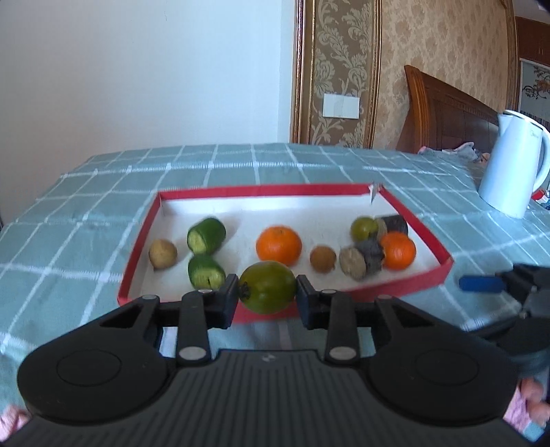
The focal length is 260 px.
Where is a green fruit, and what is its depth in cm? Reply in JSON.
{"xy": [267, 287], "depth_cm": 13.6}
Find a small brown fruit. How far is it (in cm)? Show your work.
Position in the image: (322, 259)
Edge pixels: (322, 245), (322, 273)
Apparent span = 273 - 245 = 28 px
Physical span ~ 2.7 cm
Distance = focal length * physical span / apparent span = 260 * 2.7 / 28 = 25.1 cm
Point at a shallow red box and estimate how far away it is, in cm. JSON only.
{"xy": [426, 237], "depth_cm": 25.7}
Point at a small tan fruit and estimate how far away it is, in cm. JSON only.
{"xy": [162, 253], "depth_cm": 22.2}
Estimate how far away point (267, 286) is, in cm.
13.6
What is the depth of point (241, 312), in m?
0.180
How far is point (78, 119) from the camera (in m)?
0.624
